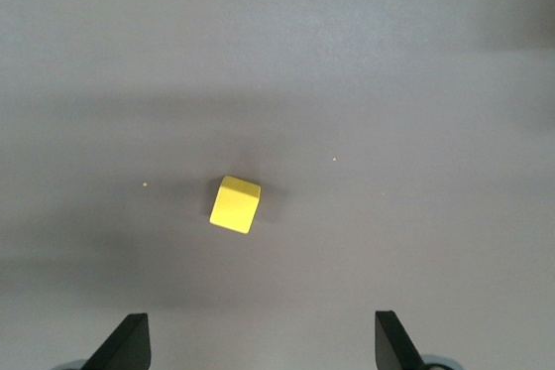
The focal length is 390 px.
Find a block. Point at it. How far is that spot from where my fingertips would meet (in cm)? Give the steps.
Where the fingertips would meet: at (262, 318), depth ~ 16.4 cm
Block: at (234, 203), depth ~ 45.5 cm
Forward = object depth - fingertip depth = 45.5 - 16.4 = 29.1 cm
Right of the fingertips ~ -5.3 cm
Down from the fingertips ~ -3.0 cm
Total distance = sqrt(forward**2 + right**2 + down**2) = sqrt(29.1**2 + (-5.3)**2 + (-3.0)**2) = 29.7 cm
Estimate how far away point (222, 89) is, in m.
0.464
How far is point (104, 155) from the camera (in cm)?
48.6
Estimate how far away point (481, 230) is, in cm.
52.5
